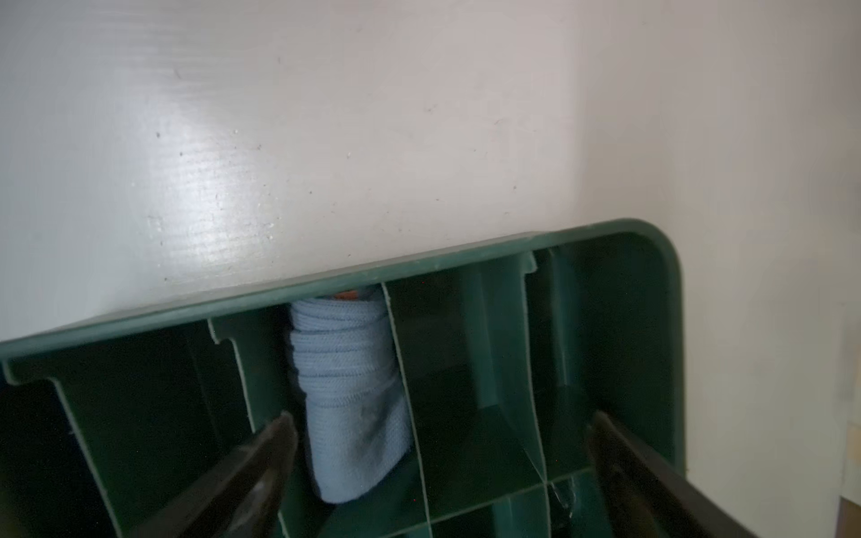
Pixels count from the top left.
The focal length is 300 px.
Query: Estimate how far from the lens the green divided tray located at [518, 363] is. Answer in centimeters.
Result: 16.6 cm
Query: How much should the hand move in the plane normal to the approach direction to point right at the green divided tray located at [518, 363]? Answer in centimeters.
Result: 4.4 cm right / 3.4 cm down
